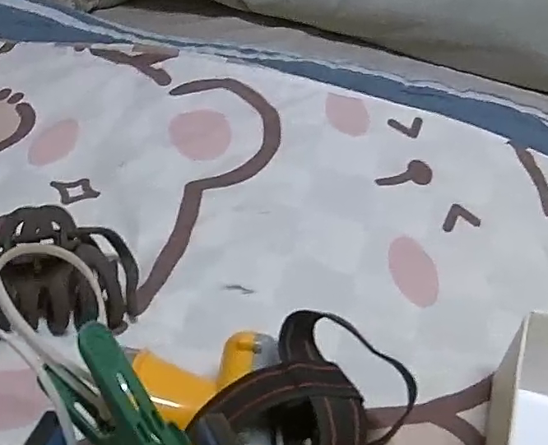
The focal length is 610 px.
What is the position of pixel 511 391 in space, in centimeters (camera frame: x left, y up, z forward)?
(-10.1, -6.6, 23.5)

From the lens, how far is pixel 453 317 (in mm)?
319

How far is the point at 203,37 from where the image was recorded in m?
0.572

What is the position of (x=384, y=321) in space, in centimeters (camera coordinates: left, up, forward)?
(-5.9, -5.0, 31.4)

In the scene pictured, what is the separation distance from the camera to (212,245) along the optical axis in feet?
1.119

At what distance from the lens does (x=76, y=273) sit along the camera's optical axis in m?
0.280

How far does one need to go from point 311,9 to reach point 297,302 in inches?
14.07

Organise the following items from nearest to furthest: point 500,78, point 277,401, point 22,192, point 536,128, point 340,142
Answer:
point 277,401 < point 22,192 < point 340,142 < point 536,128 < point 500,78

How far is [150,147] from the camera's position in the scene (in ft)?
1.307

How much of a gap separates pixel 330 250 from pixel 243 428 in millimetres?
160

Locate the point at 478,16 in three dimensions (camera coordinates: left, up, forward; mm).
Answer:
(-199, 193, 536)

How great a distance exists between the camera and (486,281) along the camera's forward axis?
0.338 meters

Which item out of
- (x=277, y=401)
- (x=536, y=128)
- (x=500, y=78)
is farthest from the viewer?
(x=500, y=78)

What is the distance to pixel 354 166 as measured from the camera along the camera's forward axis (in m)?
0.389

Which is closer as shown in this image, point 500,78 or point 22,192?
point 22,192

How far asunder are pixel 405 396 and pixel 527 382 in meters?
0.064

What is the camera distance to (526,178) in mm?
395

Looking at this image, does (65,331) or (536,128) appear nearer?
(65,331)

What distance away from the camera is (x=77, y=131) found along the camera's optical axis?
411 millimetres

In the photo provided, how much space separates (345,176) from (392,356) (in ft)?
0.421

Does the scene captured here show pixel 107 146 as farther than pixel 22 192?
Yes

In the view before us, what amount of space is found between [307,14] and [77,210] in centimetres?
33.1

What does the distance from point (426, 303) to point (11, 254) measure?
0.703ft
